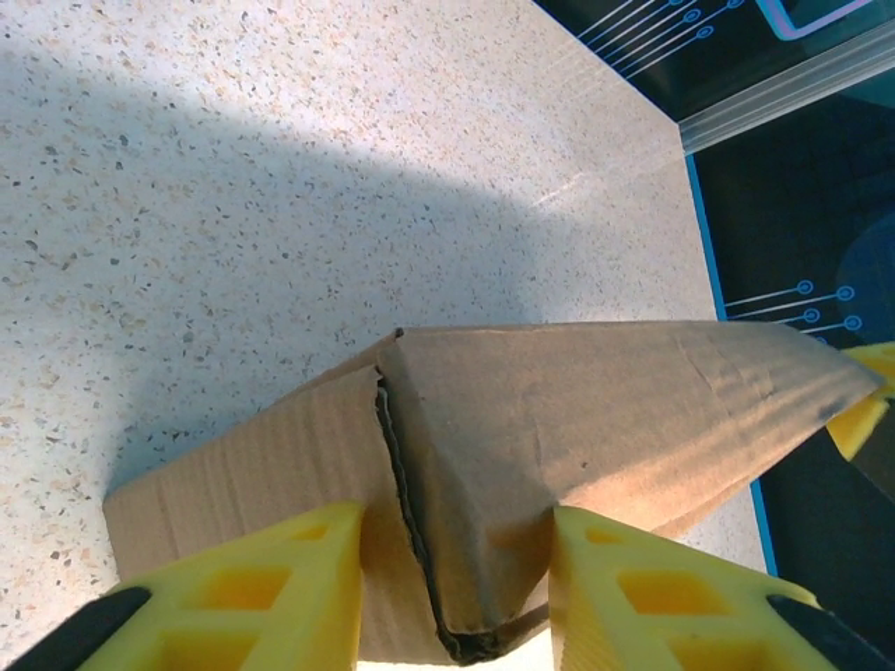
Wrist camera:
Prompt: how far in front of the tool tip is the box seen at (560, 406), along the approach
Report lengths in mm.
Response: 25 mm

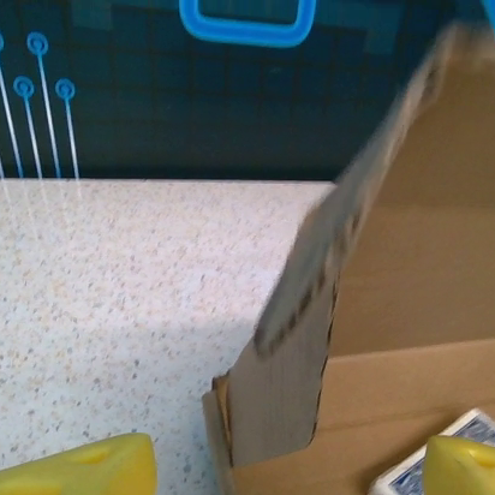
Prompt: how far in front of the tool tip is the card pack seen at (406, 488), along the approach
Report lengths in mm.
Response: 98 mm

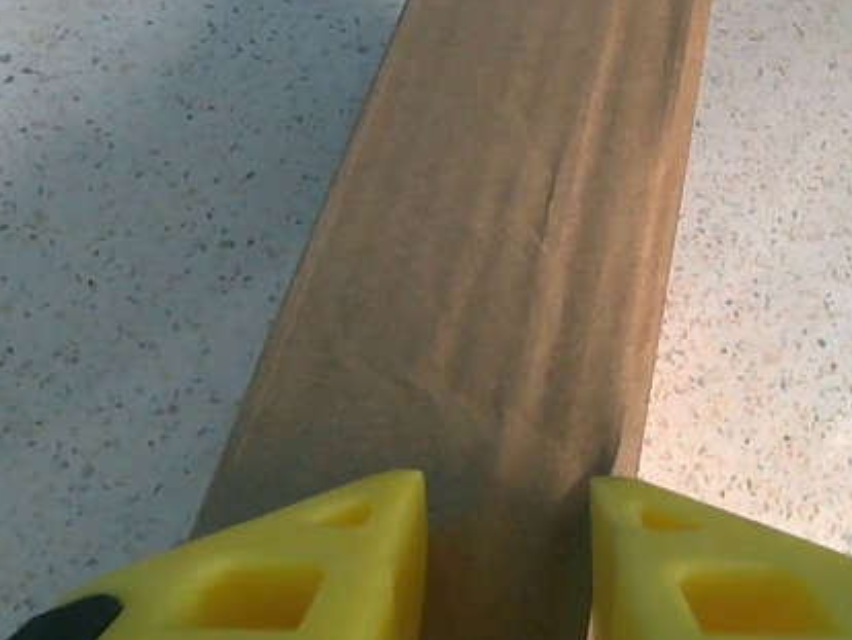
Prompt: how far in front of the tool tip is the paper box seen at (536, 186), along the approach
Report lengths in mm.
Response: 48 mm

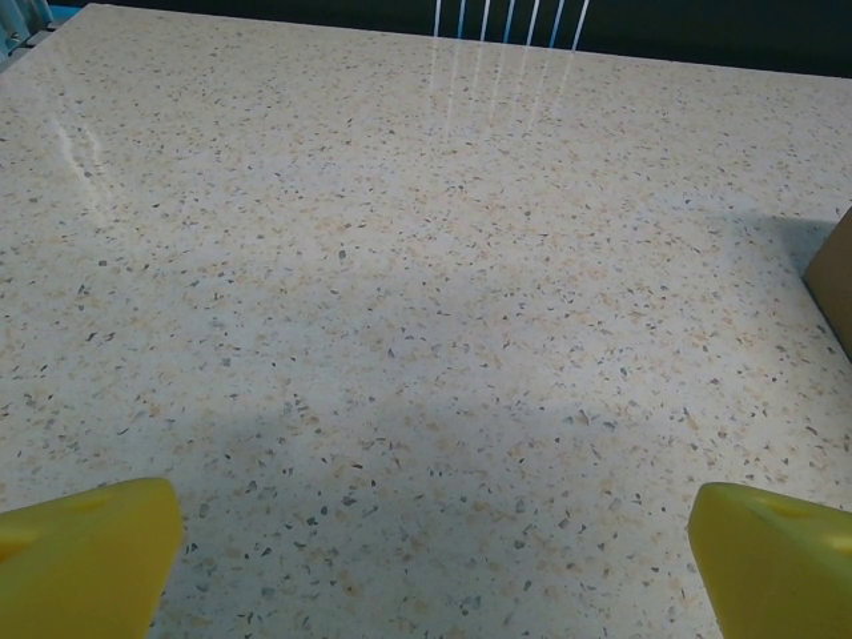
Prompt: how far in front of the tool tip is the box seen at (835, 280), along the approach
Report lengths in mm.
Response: 143 mm

